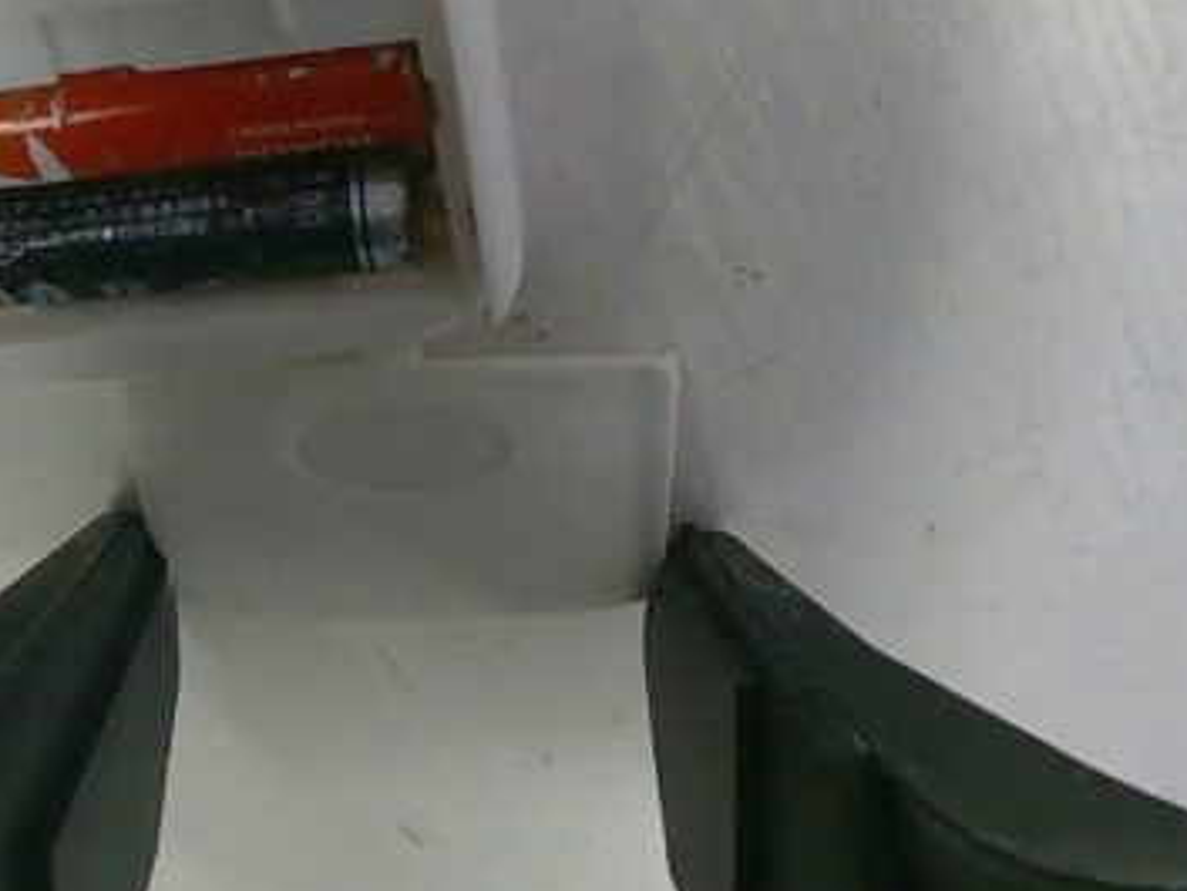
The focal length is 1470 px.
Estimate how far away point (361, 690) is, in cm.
16.5
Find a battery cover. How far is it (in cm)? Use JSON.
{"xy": [364, 489], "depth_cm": 14.1}
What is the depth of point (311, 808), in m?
0.180
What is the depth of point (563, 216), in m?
0.123
